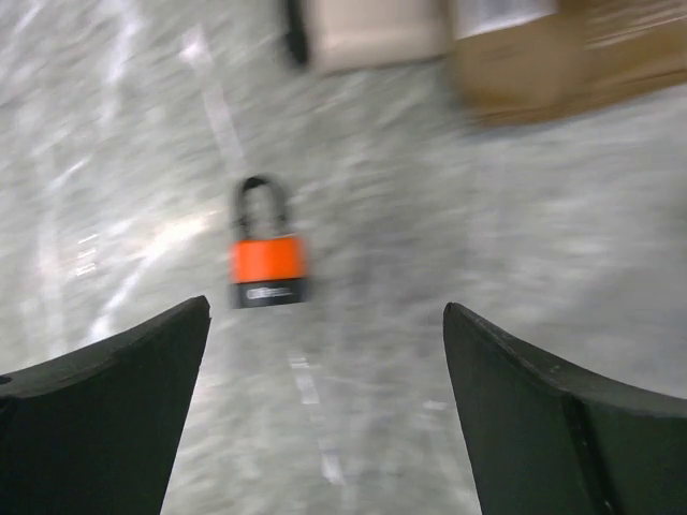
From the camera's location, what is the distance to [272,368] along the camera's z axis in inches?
11.35

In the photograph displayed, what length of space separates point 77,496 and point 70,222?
0.747 ft

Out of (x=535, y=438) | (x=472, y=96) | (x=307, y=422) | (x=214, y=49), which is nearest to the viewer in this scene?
(x=535, y=438)

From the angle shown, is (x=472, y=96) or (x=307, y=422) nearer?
(x=472, y=96)

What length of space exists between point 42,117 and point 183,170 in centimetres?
8.7

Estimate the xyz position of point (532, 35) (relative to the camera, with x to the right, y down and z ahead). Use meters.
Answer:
(0.115, -0.135, 0.250)

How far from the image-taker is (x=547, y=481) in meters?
0.073

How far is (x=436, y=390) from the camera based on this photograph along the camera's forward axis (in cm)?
31.1

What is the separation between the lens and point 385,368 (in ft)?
0.994

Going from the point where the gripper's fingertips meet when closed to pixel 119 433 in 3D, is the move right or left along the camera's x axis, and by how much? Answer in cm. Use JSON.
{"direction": "left", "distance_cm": 4.3}

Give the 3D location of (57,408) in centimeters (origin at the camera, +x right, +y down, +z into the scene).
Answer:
(-4.9, 2.6, 7.2)

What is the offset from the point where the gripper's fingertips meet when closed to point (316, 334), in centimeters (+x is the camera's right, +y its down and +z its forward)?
(-1.2, 3.4, 14.3)

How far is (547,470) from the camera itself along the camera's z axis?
0.073 m

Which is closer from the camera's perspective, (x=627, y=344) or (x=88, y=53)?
(x=88, y=53)

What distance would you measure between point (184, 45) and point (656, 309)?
409 millimetres

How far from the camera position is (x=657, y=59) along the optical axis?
28.2cm

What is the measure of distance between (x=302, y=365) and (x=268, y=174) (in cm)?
13.3

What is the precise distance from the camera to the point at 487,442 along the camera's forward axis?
103 mm

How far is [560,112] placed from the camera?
0.276m

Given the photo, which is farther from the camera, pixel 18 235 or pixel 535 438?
pixel 18 235

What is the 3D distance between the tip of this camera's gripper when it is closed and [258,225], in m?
0.147

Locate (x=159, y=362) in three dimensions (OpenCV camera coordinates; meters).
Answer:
(-0.048, 0.027, 0.111)

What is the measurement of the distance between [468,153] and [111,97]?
0.795ft

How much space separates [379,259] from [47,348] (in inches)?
8.75

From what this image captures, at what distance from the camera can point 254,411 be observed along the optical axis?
0.288m

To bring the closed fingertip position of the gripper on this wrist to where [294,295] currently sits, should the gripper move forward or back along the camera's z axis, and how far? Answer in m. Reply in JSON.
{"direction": "forward", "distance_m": 0.115}

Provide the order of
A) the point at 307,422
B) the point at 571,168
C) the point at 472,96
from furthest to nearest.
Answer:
the point at 571,168 → the point at 307,422 → the point at 472,96
